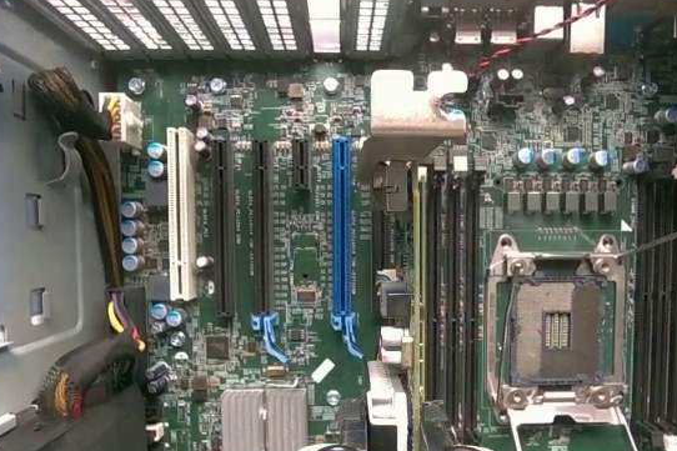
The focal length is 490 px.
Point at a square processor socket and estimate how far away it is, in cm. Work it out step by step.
Position in the image: (556, 315)
Edges: (558, 277), (558, 384)
Span in pixels = 384 - 277 = 107 px
True span: about 5.8 cm
Depth = focal length * true span / span in pixels = 490 * 5.8 / 107 = 26.6 cm
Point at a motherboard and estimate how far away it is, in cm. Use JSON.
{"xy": [272, 262], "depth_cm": 25.7}
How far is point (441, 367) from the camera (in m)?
0.261
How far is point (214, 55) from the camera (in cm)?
24.7
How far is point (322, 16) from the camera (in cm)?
20.9
